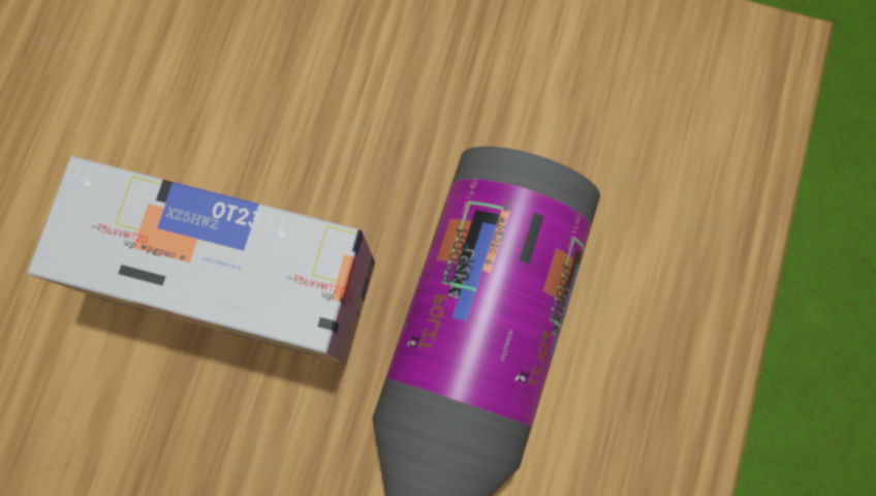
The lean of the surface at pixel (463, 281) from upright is 66 degrees.
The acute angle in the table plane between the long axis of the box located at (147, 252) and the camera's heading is 74 degrees.
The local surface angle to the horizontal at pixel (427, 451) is 31 degrees.
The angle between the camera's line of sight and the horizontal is 78 degrees.
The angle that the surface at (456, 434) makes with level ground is 3 degrees.
